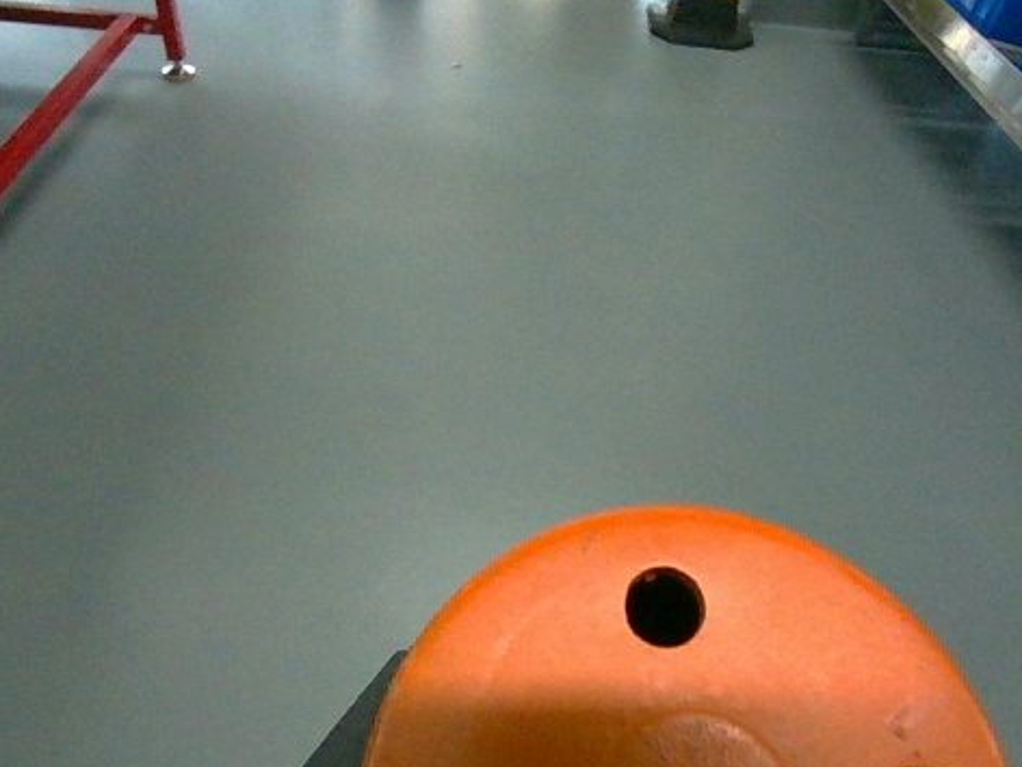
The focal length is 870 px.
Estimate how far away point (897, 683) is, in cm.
6.7
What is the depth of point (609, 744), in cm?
6.8
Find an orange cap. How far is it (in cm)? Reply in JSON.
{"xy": [693, 757], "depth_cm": 6.8}
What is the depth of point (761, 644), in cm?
6.7
